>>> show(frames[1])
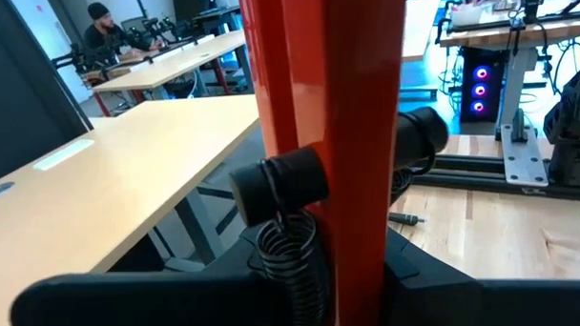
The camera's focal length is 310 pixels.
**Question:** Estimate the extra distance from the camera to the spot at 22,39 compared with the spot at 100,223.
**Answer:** 392 mm

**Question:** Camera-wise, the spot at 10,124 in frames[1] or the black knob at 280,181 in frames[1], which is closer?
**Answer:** the black knob at 280,181 in frames[1]

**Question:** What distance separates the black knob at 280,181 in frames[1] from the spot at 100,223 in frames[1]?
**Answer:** 712 mm

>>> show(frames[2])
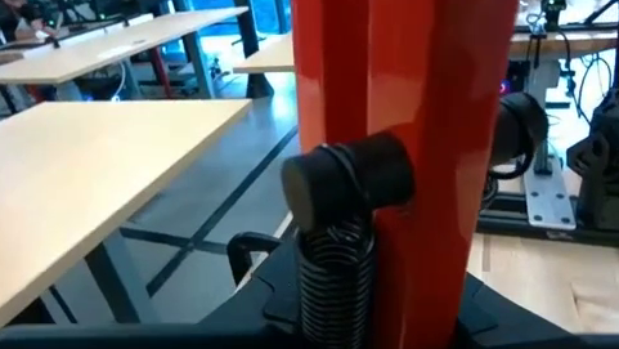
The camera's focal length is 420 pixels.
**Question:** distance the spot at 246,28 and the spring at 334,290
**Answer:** 3201 mm

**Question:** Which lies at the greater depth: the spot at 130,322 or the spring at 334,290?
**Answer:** the spot at 130,322

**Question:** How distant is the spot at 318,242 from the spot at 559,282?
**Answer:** 474 mm

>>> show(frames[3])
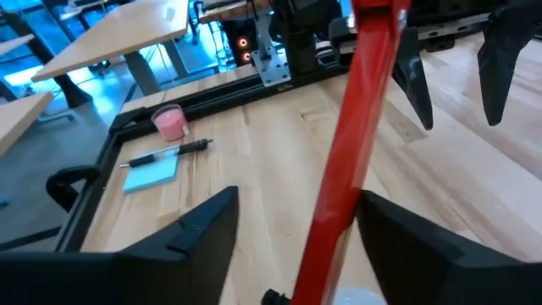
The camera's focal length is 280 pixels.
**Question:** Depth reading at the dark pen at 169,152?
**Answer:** 420 mm

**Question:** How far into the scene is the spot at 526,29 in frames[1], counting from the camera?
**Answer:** 1100 mm

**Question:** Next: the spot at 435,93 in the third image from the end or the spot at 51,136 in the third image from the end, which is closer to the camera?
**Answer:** the spot at 51,136 in the third image from the end

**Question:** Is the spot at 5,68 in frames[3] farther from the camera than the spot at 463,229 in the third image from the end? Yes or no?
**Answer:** yes

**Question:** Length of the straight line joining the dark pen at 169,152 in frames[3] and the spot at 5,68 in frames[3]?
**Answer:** 3470 mm

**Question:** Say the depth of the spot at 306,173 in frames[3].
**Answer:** 333 mm

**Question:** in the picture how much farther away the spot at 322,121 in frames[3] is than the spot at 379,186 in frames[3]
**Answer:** 114 mm

